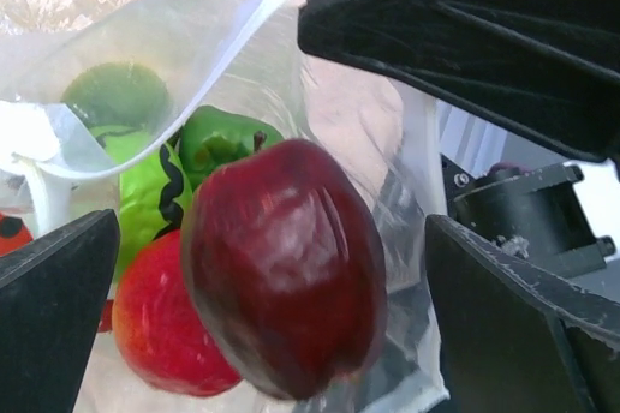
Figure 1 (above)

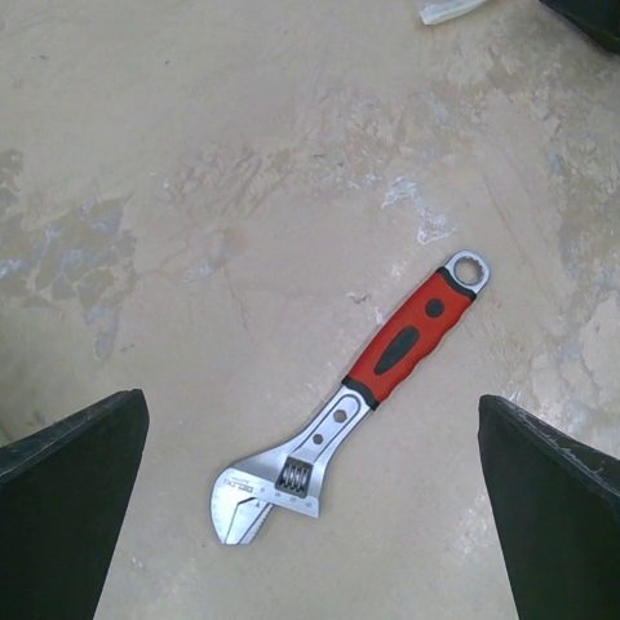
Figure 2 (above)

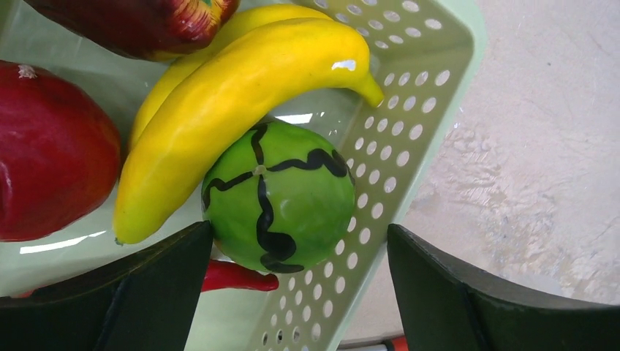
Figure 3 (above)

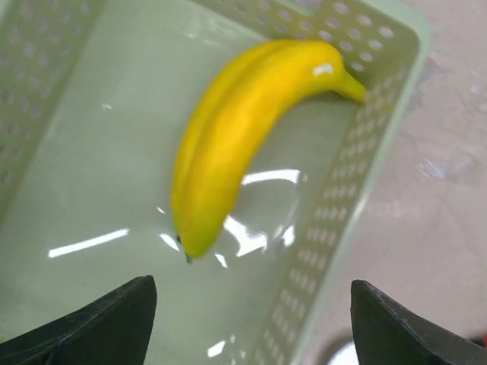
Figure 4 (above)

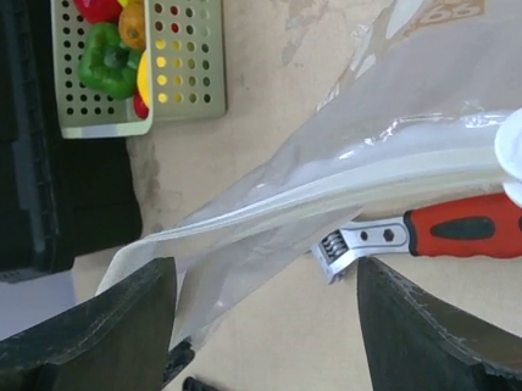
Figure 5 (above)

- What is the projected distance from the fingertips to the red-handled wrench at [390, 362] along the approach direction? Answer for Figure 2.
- Counting only the direction the gripper points, the red-handled wrench at [390, 362] is ahead of the jaw tips by 14.2 centimeters.
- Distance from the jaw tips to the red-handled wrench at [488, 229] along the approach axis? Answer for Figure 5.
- The along-axis distance from the fingertips to the red-handled wrench at [488, 229] works out to 9.8 centimeters.
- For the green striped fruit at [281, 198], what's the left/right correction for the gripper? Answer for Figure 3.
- Measured sideways from the fingers, the position of the green striped fruit at [281, 198] is 0.6 centimeters left.
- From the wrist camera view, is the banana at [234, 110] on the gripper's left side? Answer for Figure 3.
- Yes
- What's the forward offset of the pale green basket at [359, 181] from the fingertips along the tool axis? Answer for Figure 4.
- The approach-axis offset between the TCP and the pale green basket at [359, 181] is 8.8 centimeters.
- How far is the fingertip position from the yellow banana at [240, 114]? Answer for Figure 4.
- The gap between the jaw tips and the yellow banana at [240, 114] is about 11.2 centimeters.
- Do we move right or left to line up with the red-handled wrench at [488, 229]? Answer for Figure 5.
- For alignment with the red-handled wrench at [488, 229], the direction of travel is right.
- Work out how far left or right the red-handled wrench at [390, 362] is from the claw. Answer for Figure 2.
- The lateral offset of the red-handled wrench at [390, 362] from the gripper fingertips is 4.2 centimeters right.
